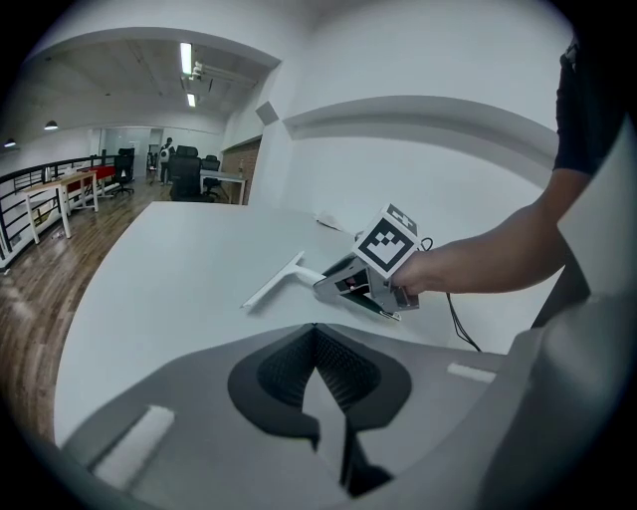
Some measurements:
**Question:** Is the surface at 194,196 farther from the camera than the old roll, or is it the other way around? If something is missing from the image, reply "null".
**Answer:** null

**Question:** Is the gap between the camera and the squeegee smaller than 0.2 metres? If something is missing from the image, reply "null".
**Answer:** No

